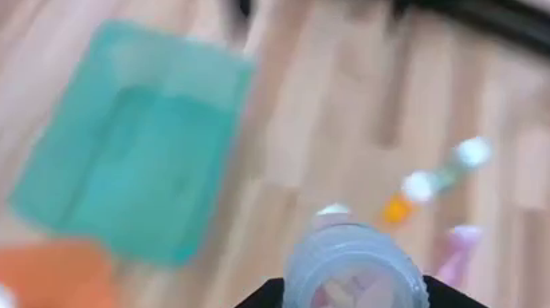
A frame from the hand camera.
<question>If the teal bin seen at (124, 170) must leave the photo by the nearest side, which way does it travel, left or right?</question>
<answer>left</answer>
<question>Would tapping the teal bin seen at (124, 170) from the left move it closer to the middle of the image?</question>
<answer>yes</answer>
